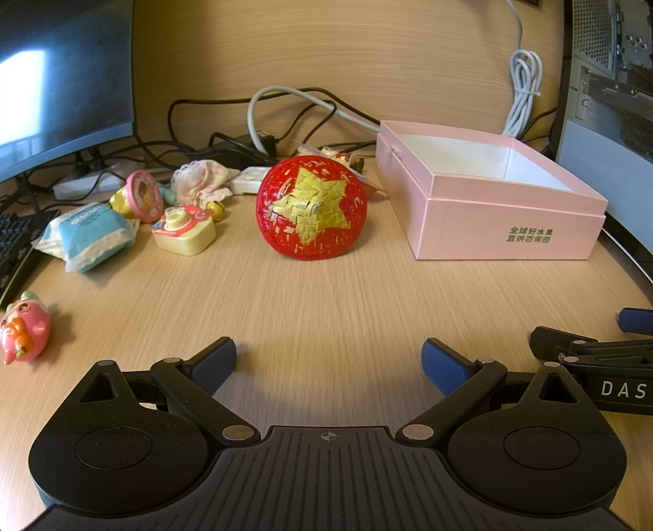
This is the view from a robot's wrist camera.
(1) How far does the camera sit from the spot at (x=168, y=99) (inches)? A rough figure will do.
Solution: I'd say 14 in.
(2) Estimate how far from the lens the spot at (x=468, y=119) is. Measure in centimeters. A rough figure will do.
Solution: I'd say 39 cm.
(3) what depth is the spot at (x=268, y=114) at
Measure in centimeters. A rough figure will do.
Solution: 39 cm or so.
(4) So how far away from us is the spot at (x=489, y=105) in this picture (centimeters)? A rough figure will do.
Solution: Roughly 37 cm from the viewpoint.
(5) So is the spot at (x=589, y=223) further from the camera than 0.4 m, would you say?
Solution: No.
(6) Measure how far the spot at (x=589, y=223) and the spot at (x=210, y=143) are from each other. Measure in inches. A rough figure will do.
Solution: I get 18 in.
